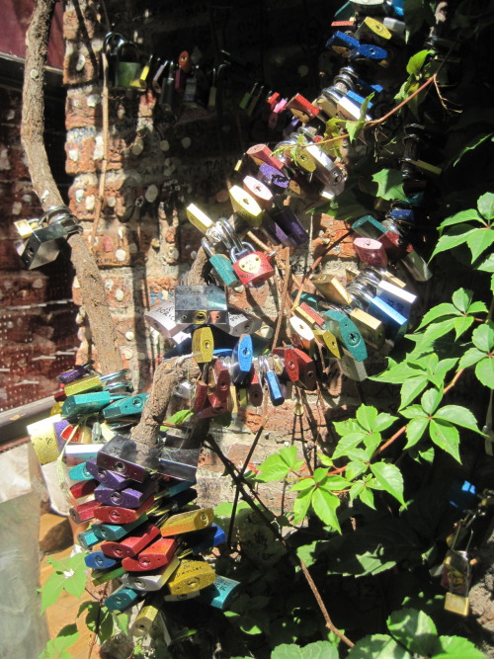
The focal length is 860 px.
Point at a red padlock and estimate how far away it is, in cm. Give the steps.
Location: (251, 265)
Opposite edges: (232, 247), (266, 280)
Size in the image = √((266 − 232)² + (280 − 247)²) = 47 px
True size ≈ 4.1 cm
Depth = focal length × true size ÷ size in the image = 860 × 4.1 ÷ 47 = 75.0 cm
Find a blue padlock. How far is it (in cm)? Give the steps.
Location: (271, 381)
Opposite edges: (261, 356), (281, 404)
Size in the image = √((281 − 261)² + (404 − 356)²) = 52 px
True size ≈ 4.5 cm
Depth = focal length × true size ÷ size in the image = 860 × 4.5 ÷ 52 = 74.4 cm
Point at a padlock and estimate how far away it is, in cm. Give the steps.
Location: (379, 310)
Opposite edges: (350, 284), (404, 333)
Size in the image = √((404 − 350)² + (333 − 284)²) = 73 px
True size ≈ 6.4 cm
Depth = focal length × true size ÷ size in the image = 860 × 6.4 ÷ 73 = 75.4 cm
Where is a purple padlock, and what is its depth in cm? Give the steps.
Location: (124, 495)
Opposite edges: (95, 498), (155, 490)
Size in the image = √((155 − 95)² + (498 − 490)²) = 61 px
True size ≈ 5.0 cm
Depth = focal length × true size ÷ size in the image = 860 × 5.0 ÷ 61 = 70.5 cm
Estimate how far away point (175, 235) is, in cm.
98.1
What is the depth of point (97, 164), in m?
1.035
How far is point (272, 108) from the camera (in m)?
0.854
